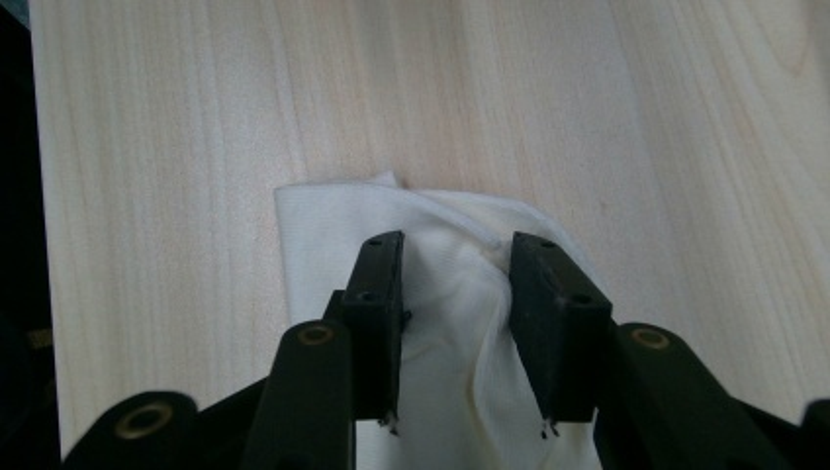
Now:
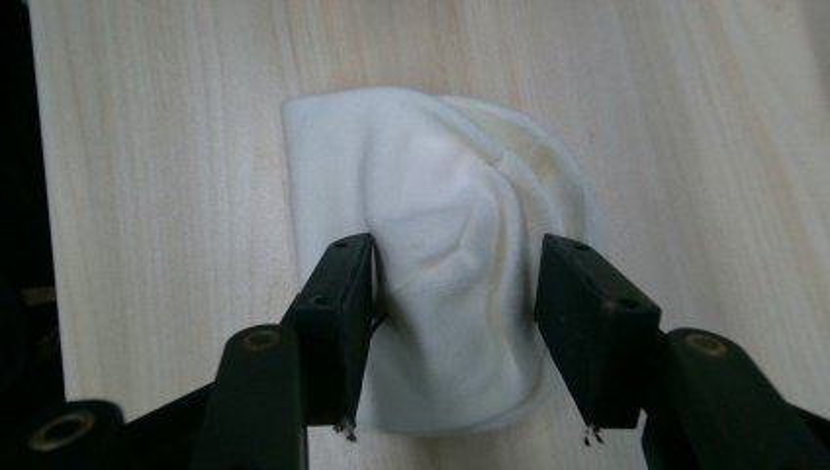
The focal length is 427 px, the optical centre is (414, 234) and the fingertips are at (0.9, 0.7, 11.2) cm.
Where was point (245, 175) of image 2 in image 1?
[247, 246]
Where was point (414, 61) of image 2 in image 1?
[419, 128]
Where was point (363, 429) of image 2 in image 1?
out of view
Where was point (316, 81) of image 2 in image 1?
[319, 148]
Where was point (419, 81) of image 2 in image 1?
[425, 149]
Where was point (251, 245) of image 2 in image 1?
[252, 320]
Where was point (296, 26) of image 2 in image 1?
[299, 91]
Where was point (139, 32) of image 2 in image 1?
[142, 98]
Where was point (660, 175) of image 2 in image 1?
[676, 248]
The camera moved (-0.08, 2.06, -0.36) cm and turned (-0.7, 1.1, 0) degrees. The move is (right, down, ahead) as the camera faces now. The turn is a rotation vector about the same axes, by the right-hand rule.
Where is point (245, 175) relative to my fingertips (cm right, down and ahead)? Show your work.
Same point in image 1: (247, 246)
Lens distortion: small
Without the rotation = (247, 246) rotated by (0.7, -1.1, 0) degrees = (238, 241)
Shift in y = 241 − 175 = 66 px
Pixels from centre = 241 − 234 = 7 px
Depth = (focal length × move down − pixels from centre × move ahead) ÷ shift = (427 × 2.06 − 7 × (-0.36)) ÷ 66 = (879.62 − (-2.52)) ÷ 66 = 882.14 ÷ 66 = 13.4 cm
Right of the camera = (x − centre x) × depth ÷ focal length = (245 − 414) × 13.4 ÷ 427 = -5.3 cm
Down from the camera = (y − centre y) × depth ÷ focal length = (175 − 234) × 13.4 ÷ 427 = -1.9 cm
From the fingertips = (right, down, depth) − fingertips = (-5.3, -1.9, 13.4) − (0.9, 0.7, 11.2) = (-6.2, -2.6, 2.2) cm
Would closing now pinch that exact spot? no
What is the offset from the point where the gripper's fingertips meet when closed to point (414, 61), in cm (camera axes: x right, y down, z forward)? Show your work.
Same point in image 1: (419, 128)
Lens distortion: small
Without the rotation = (419, 128) rotated by (0.7, -1.1, 0) degrees = (411, 122)
Shift in y = 122 − 61 = 61 px
Pixels from centre = 122 − 234 = -112 px
Depth = (focal length × move down − pixels from centre × move ahead) ÷ shift = (427 × 2.06 − (-112) × (-0.36)) ÷ 61 = (879.62 − 40.32) ÷ 61 = 839.3 ÷ 61 = 13.8 cm
Right of the camera = (x − centre x) × depth ÷ focal length = (414 − 414) × 13.8 ÷ 427 = 0.0 cm
Down from the camera = (y − centre y) × depth ÷ focal length = (61 − 234) × 13.8 ÷ 427 = -5.6 cm
From the fingertips = (right, down, depth) − fingertips = (0.0, -5.6, 13.8) − (0.9, 0.7, 11.2) = (-0.9, -6.3, 2.6) cm
Would closing now pinch that exact spot? no
